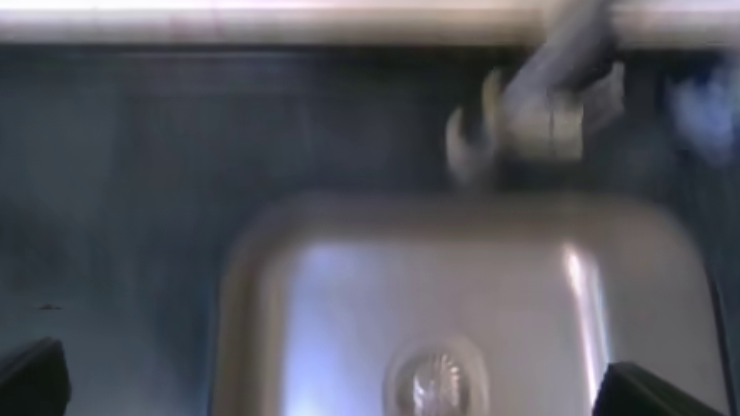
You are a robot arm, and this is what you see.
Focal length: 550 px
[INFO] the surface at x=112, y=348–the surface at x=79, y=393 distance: 4.5 cm
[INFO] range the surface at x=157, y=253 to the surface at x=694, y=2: 57.9 cm
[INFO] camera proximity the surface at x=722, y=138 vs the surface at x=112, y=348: the surface at x=112, y=348
